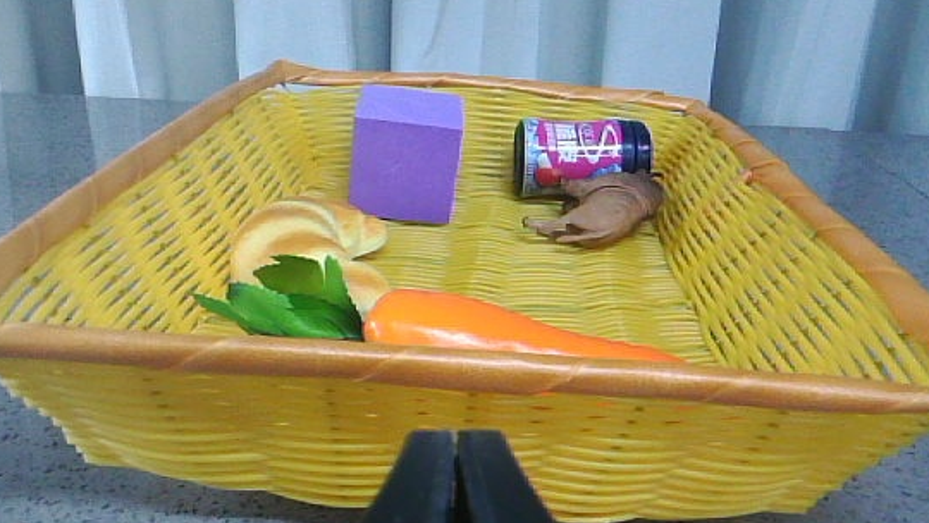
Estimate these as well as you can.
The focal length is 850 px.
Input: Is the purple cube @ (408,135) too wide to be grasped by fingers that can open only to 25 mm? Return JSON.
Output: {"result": true}
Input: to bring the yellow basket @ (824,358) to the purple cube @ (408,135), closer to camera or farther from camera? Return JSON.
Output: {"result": "farther"}
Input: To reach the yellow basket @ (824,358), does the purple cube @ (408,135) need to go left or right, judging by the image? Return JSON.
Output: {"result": "right"}
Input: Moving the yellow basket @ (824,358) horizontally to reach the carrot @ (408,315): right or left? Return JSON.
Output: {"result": "left"}
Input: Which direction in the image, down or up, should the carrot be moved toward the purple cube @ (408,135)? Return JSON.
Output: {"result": "up"}
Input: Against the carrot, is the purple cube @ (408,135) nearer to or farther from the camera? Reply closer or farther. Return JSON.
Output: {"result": "farther"}
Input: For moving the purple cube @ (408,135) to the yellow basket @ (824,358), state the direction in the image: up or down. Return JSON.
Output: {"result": "down"}
